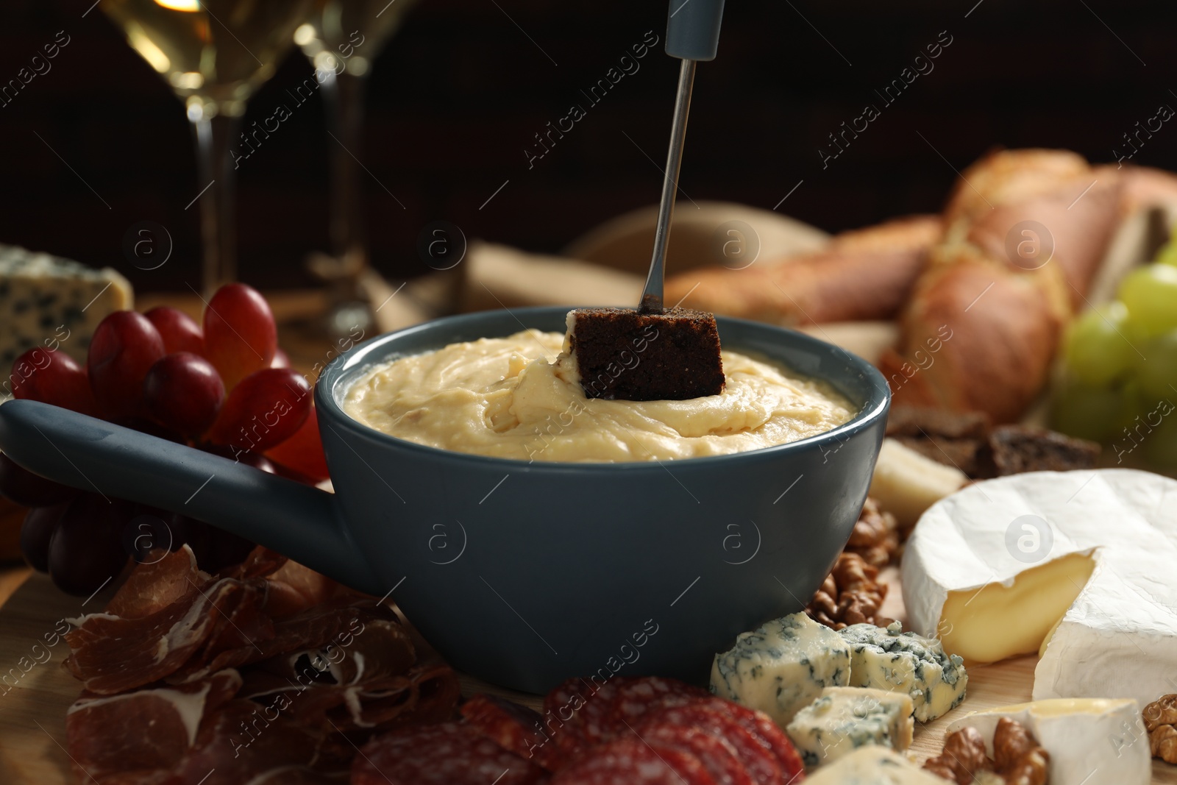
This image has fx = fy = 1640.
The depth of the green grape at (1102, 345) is four hundred eighty-four millimetres.
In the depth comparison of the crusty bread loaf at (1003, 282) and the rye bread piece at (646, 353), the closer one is the rye bread piece.
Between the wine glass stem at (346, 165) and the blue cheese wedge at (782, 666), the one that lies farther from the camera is the wine glass stem.
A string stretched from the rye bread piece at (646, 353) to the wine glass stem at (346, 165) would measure two hundred thirty-five millimetres.
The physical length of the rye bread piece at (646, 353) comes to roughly thirty-one millimetres.
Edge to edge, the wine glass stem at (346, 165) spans nine millimetres.
